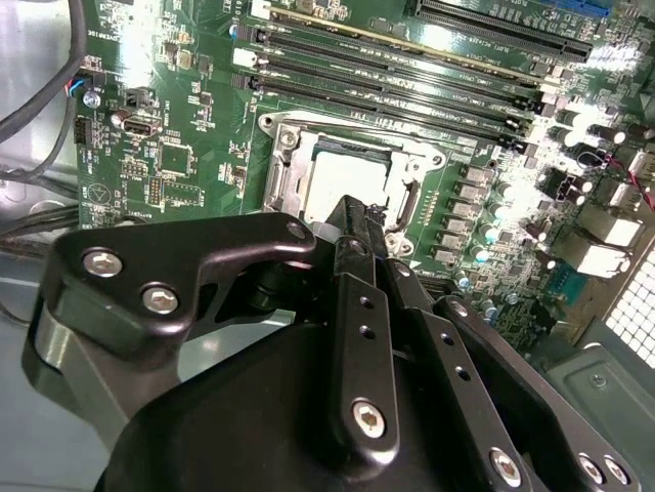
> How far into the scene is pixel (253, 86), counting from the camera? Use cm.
About 18.8 cm.
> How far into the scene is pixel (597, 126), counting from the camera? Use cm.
About 21.8 cm.
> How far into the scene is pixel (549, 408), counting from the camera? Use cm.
About 9.0 cm.
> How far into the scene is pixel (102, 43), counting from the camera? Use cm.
About 19.0 cm.
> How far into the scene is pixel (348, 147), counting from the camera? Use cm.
About 21.4 cm.
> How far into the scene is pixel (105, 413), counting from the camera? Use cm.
About 6.6 cm.
